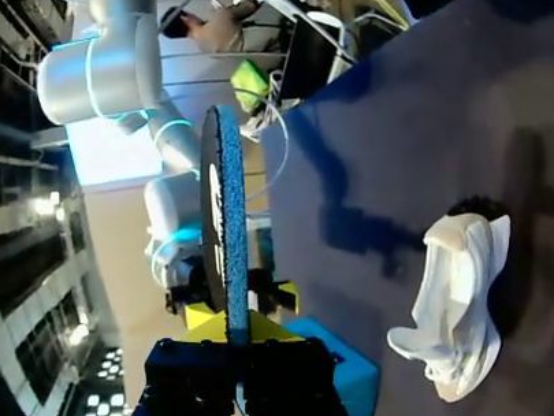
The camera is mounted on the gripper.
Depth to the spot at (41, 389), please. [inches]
134.1 inches
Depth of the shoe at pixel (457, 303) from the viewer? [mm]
302 millimetres
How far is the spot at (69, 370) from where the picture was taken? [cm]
457.1 centimetres
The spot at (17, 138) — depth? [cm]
371.8 centimetres
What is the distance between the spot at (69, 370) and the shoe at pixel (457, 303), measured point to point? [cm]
743.4 centimetres
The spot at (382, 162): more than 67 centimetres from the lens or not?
Nope
